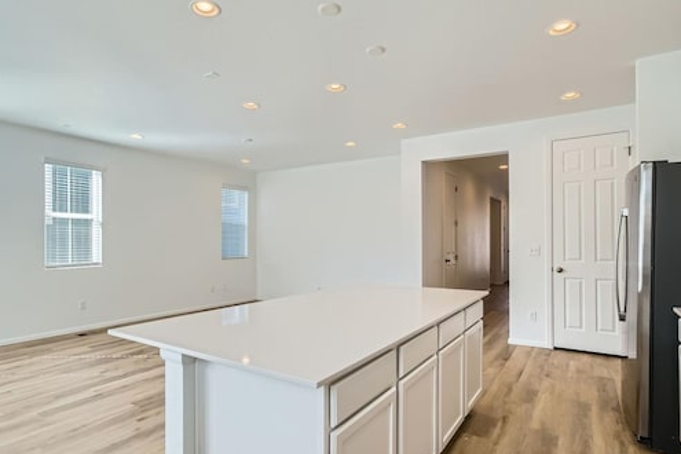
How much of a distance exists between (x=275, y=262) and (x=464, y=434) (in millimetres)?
5867

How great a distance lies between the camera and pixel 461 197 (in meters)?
7.11

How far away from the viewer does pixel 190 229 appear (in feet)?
22.2

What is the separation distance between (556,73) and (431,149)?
6.66 ft

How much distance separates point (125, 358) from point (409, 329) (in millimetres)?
3527

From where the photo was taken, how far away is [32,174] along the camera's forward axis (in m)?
4.76

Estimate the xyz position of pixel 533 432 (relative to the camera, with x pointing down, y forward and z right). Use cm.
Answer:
(135, 259, 126)

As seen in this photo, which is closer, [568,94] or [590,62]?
[590,62]

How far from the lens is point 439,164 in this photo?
602 cm

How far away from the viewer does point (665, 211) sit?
2.30m

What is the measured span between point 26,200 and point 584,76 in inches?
240

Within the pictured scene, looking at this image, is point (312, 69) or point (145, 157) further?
point (145, 157)

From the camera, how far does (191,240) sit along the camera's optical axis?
268 inches

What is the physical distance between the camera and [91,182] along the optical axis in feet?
17.9

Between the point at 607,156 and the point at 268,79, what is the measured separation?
3.60 meters

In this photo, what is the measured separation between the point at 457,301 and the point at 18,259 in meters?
5.11

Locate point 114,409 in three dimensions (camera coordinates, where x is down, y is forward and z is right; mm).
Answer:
(1356, 2781, -1679)

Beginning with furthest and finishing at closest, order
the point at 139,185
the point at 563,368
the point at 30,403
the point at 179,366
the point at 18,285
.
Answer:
the point at 139,185
the point at 18,285
the point at 563,368
the point at 30,403
the point at 179,366

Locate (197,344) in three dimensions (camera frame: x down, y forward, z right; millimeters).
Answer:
(454, 1469, -553)

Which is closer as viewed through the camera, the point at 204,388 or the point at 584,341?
the point at 204,388

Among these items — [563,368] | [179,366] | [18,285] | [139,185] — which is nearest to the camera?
[179,366]

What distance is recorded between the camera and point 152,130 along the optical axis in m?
4.87

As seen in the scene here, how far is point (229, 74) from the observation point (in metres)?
3.29
